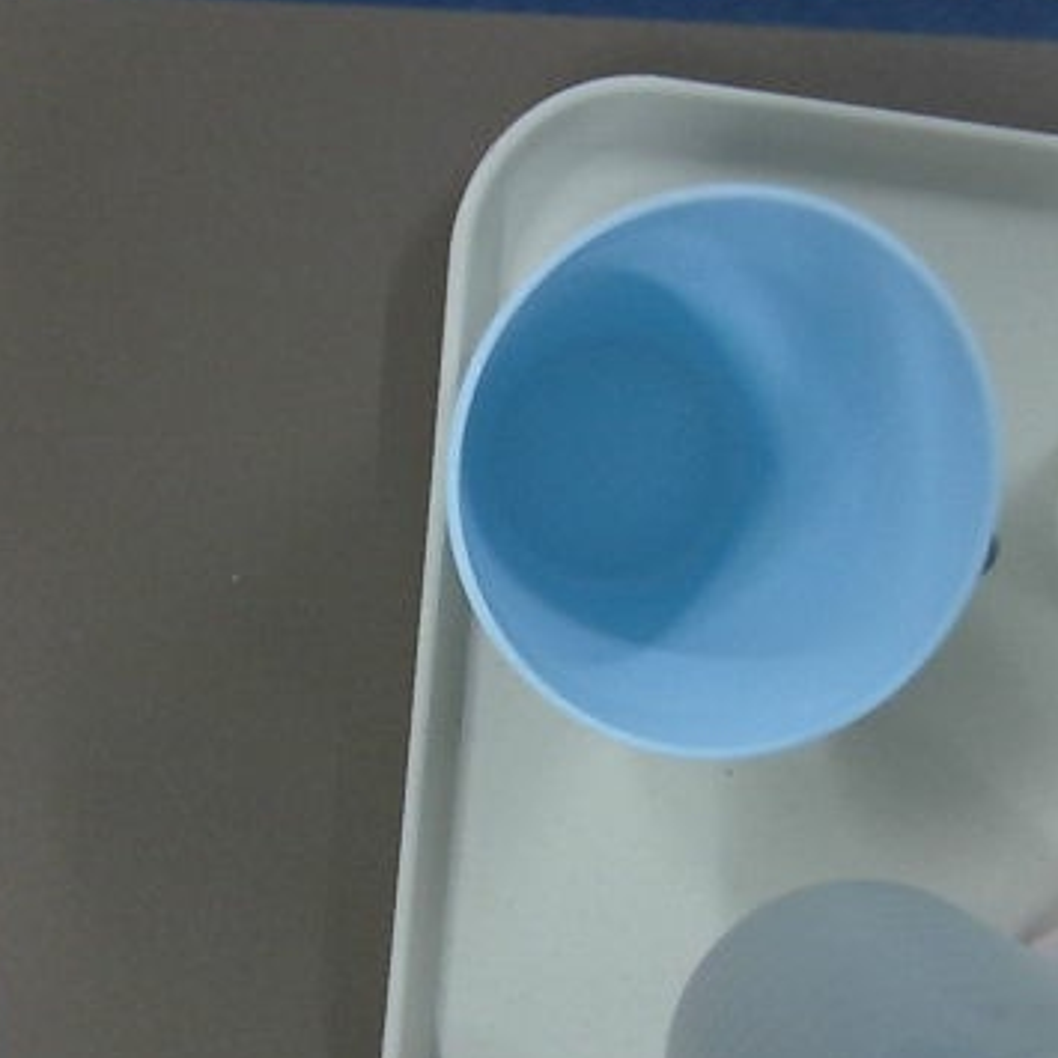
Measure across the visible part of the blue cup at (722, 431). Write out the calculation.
Physical size: about 7.6 cm
Edge pixels: (722, 186), (722, 755)
Size in the image = 755 - 186 = 569 px
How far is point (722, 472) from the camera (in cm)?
26.8
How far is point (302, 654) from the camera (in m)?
0.262
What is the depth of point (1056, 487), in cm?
28.6
